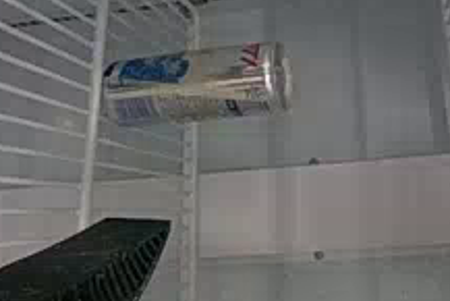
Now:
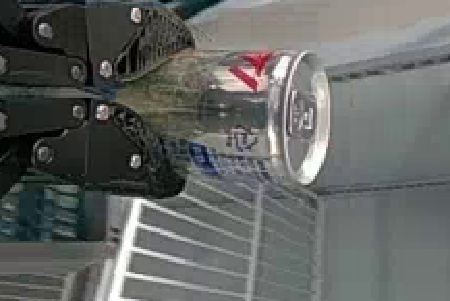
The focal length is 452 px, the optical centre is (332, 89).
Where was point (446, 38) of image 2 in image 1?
out of view
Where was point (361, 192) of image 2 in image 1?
out of view
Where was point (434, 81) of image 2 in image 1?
out of view
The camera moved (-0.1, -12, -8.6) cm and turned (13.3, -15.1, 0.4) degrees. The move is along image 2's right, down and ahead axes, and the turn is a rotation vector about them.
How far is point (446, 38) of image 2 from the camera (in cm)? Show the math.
Same point in image 1: out of view, so can't triangulate
Depth ≈ 30.8 cm
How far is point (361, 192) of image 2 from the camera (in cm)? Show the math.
Same point in image 1: out of view, so can't triangulate
Depth ≈ 61.8 cm
